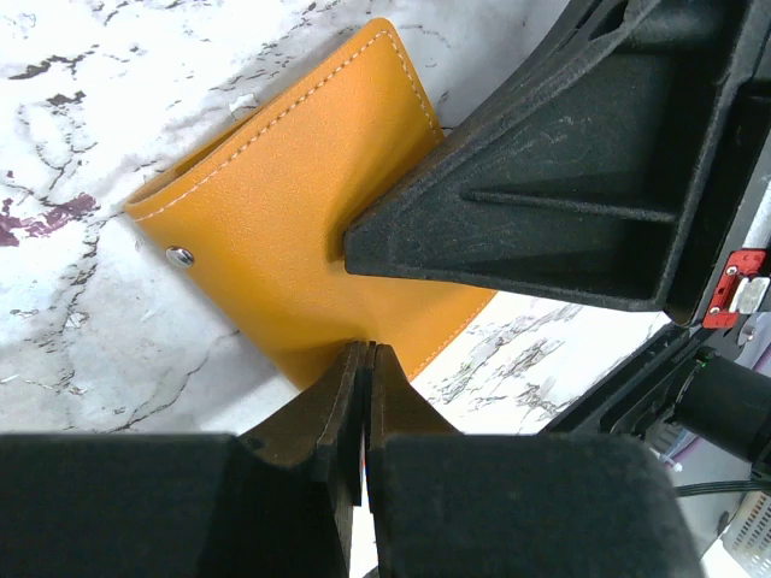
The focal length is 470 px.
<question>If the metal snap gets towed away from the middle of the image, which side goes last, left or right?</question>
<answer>right</answer>
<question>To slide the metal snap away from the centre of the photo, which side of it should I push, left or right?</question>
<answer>right</answer>
